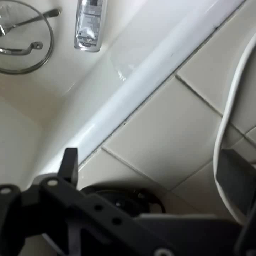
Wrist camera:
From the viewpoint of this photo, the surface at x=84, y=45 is five hundred nineteen millimetres away.
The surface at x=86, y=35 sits five hundred eight millimetres from the camera.
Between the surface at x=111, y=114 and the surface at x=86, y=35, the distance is two hundred fourteen millimetres.
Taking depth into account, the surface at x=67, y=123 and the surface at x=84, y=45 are one hundred sixty-one millimetres apart.
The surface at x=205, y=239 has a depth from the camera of eighty-eight millimetres.
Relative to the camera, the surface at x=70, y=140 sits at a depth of four hundred nine millimetres.
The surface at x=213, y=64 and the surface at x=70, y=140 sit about two hundred thirty-four millimetres from each other.
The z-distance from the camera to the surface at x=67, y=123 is four hundred ninety-nine millimetres.
